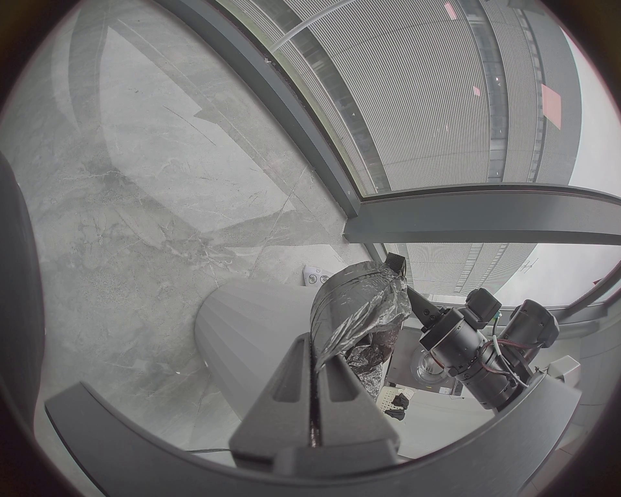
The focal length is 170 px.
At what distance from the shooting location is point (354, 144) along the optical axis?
444 mm

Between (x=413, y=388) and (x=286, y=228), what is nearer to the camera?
(x=286, y=228)

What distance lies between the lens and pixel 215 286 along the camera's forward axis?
0.267 m

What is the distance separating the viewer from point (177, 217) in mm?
214

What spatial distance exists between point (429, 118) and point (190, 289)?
62.6cm

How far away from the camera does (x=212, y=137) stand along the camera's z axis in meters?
0.244

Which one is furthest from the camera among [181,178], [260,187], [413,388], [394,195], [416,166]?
[413,388]

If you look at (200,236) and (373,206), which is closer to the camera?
(200,236)

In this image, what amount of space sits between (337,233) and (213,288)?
0.426 m

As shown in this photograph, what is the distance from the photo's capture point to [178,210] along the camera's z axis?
0.215 meters

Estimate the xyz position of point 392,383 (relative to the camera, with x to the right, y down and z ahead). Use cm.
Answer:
(94.0, 152.5, 149.7)

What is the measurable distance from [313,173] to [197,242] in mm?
367

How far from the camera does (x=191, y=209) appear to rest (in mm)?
231

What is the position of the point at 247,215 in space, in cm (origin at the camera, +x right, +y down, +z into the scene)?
(-12.5, -7.0, 31.4)

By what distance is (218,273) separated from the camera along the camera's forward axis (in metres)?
0.270

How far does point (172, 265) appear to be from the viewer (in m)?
0.211

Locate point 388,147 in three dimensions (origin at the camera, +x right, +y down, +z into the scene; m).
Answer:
(0.225, -0.298, 0.411)

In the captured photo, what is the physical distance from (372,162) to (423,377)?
6.287ft

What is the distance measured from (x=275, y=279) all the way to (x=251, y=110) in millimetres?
389

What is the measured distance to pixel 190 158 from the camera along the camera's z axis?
0.219 metres

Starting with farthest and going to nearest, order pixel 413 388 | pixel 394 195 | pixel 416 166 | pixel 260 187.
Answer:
pixel 413 388 > pixel 394 195 > pixel 416 166 > pixel 260 187

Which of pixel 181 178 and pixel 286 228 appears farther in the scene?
pixel 286 228

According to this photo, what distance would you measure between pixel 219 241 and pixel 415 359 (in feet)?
6.604
